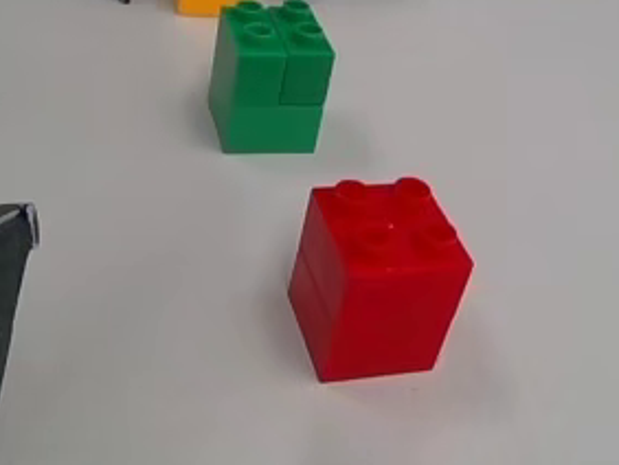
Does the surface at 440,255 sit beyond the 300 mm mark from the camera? no
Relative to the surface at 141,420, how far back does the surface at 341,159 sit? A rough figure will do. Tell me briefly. 91 mm more distance.
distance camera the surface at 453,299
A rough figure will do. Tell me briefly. Approximately 207 mm.
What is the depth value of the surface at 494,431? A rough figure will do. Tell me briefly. Maybe 213 mm.
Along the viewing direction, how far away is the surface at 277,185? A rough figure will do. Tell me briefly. About 272 mm.
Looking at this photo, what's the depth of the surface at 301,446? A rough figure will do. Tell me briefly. Approximately 200 mm.
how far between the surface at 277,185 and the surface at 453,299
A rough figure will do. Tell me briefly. I'd say 84 mm.
